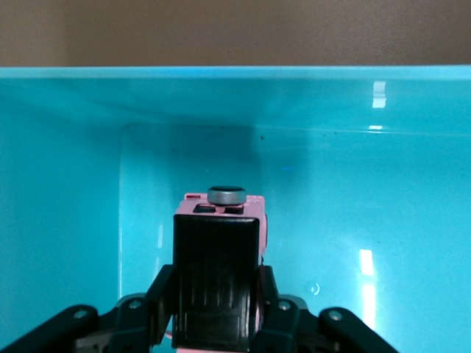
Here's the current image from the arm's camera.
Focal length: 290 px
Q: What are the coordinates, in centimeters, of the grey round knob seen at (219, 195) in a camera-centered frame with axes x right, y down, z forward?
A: -0.9, 0.9, 15.0
